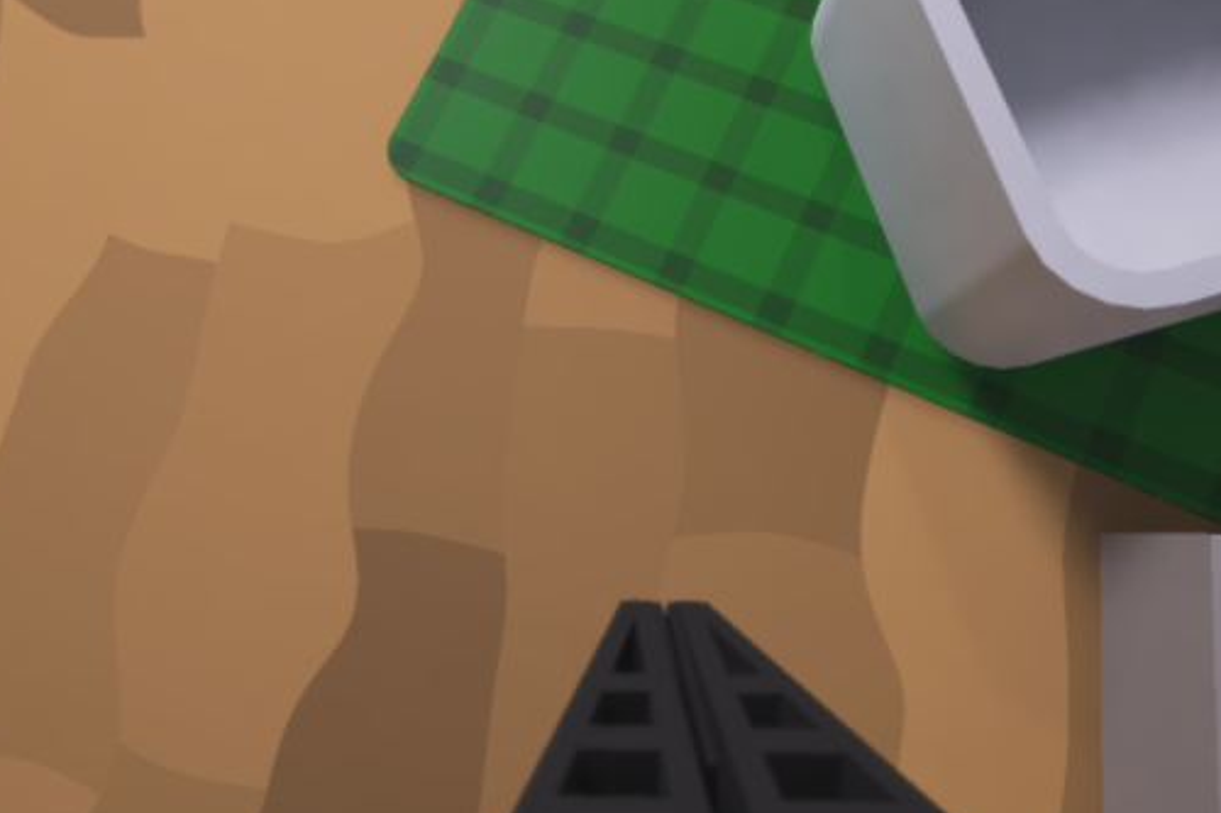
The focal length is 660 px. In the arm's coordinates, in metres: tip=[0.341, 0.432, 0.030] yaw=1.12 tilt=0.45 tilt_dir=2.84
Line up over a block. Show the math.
Block: at (1219, 765)
Where the gripper would land: (644, 600)
Error right in the picture ≈ 0.099 m
Error up in the picture ≈ -0.024 m
Picture right, in the arm's axes = (cos(yaw), sin(yaw)) = (cos(1.12), sin(1.12)) = (0.436, 0.900)
Picture up, in the arm's axes = (-sin(yaw), cos(yaw)) = (-0.900, 0.436)
Move = error right · picture right + error up · picture up = 0.099 · (0.436, 0.900) + (-0.024) · (-0.900, 0.436) = (0.065, 0.079) m
Target = tip + move = (0.341, 0.432) + (0.065, 0.079) = (0.406, 0.511) m
Length of the move = √(0.065² + 0.079²) = 0.102 m
Lined up to begin with (within 0.02 m)? 0.102 ≥ 0.02, so no
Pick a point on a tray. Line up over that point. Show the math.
Tray: at (1105, 67)
Where the gripper would land: (644, 600)
Error right in the picture ≈ 0.117 m
Error up in the picture ≈ 0.132 m
Picture right, in the arm's axes = (cos(yaw), sin(yaw)) = (cos(1.12), sin(1.12)) = (0.436, 0.900)
Picture up, in the arm's axes = (-sin(yaw), cos(yaw)) = (-0.900, 0.436)
Move = error right · picture right + error up · picture up = 0.117 · (0.436, 0.900) + 0.132 · (-0.900, 0.436) = (-0.068, 0.163) m
Target = tip + move = (0.341, 0.432) + (-0.068, 0.163) = (0.273, 0.595) m
Length of the move = √((-0.068)² + 0.163²) = 0.177 m
Lined up to begin with (within 0.02 m)? 0.177 ≥ 0.02, so no
